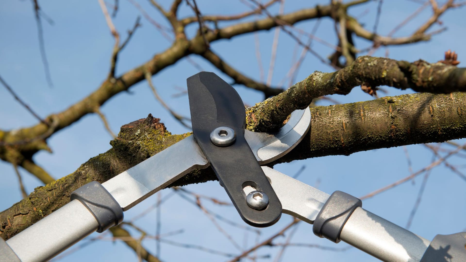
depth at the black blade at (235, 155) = 0.573 meters
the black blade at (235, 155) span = 0.162 meters
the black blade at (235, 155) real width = 0.041 meters
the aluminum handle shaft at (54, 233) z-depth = 0.511 meters
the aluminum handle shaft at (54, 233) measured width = 0.032 meters
